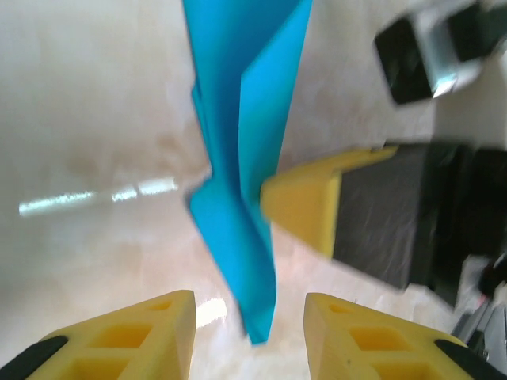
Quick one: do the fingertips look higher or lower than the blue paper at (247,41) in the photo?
lower

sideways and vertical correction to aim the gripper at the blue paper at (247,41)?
left by 0.2 centimetres; up by 7.2 centimetres

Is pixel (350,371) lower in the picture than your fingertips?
yes

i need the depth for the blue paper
16.5 centimetres

